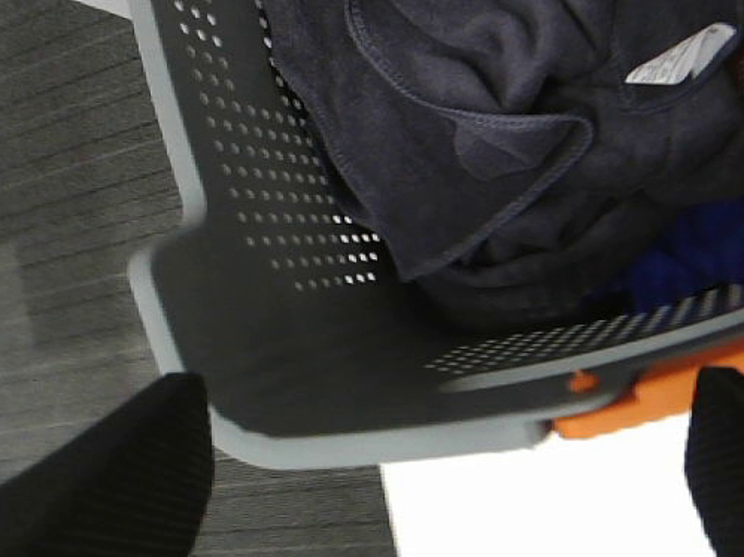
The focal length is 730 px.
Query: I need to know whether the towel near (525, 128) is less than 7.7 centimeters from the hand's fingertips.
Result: No
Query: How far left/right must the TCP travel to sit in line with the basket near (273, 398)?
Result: Close to 5.8 centimeters left.
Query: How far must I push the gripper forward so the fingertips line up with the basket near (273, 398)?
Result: Roughly 11.4 centimeters ahead of the tips.
